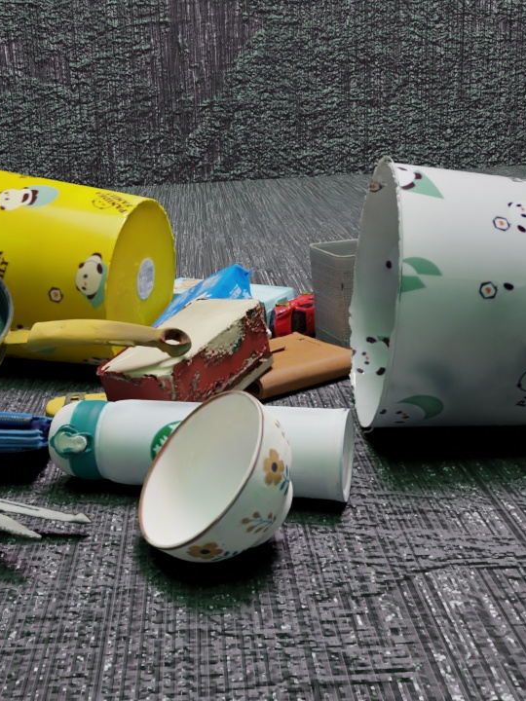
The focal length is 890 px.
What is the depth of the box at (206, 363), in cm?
81.1
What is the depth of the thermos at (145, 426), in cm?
66.3
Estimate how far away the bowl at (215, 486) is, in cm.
57.5
